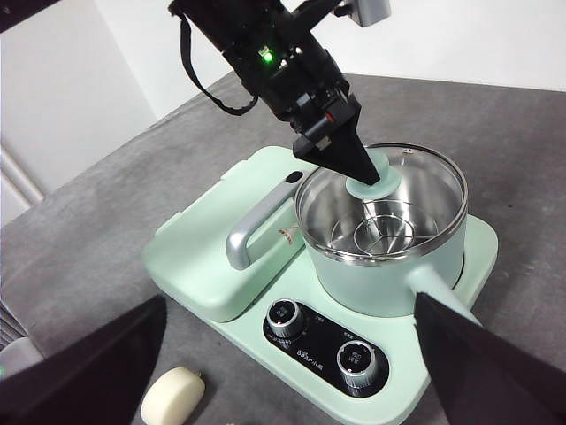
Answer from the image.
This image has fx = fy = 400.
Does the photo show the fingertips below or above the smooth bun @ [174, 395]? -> above
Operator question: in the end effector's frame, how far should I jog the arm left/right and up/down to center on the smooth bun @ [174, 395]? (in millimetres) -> left: 114 millimetres, down: 239 millimetres
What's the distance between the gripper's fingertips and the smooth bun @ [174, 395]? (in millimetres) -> roughly 330 millimetres
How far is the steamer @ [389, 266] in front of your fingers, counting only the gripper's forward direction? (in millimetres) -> roughly 182 millimetres
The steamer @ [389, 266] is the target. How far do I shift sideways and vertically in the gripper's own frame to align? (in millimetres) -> right: 81 millimetres, down: 88 millimetres
